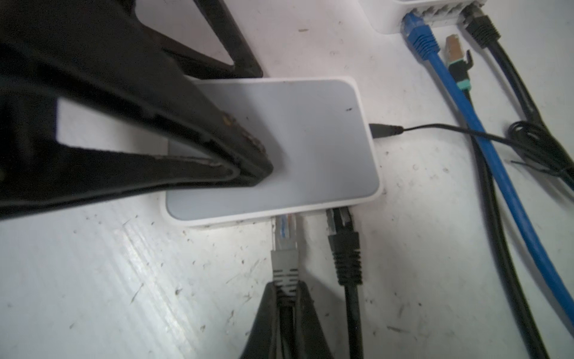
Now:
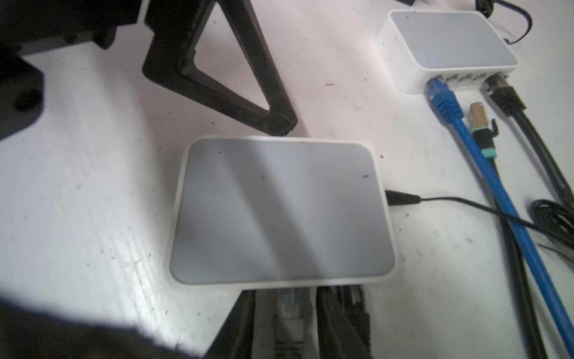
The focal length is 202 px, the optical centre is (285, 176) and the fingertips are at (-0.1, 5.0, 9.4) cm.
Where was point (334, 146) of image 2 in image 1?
[316, 83]
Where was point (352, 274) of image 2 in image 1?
[339, 198]
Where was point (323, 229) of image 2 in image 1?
[309, 162]
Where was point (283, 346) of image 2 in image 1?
[281, 274]
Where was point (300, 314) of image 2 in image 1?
[295, 246]
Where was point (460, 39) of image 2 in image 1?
out of view
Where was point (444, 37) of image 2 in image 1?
out of view
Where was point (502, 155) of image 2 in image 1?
[477, 87]
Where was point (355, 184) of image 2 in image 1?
[339, 118]
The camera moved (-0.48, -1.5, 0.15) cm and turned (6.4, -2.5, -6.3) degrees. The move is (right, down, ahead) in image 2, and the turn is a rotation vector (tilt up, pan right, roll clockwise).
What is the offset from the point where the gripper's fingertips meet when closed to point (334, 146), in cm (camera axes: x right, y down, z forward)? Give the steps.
Same point in image 1: (316, 83)
Lens distortion: small, but non-square pixels can throw off triangulation
Estimated depth ~ 11.3 cm
Right of the camera = (x - centre x) * depth / focal length = (334 - 285) * 11.3 / 202 = 2.7 cm
Down from the camera = (y - centre y) * depth / focal length = (146 - 176) * 11.3 / 202 = -1.7 cm
From the fingertips = (right, down, depth) - fingertips = (2.7, -1.7, 11.3) - (-0.1, 5.0, 9.4) = (2.8, -6.7, 1.9) cm
If I closed now, would that point be between the fingertips? no
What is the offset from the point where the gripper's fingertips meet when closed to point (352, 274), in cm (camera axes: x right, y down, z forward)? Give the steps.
Same point in image 1: (339, 198)
Lens distortion: small, but non-square pixels can throw off triangulation
Estimated depth ~ 8.9 cm
Right of the camera ~ 2.9 cm
Down from the camera ~ 4.1 cm
From the fingertips = (right, down, depth) - fingertips = (2.9, 4.1, 8.9) - (-0.1, 5.0, 9.4) = (3.0, -0.9, -0.5) cm
If I closed now, would that point be between the fingertips? maybe
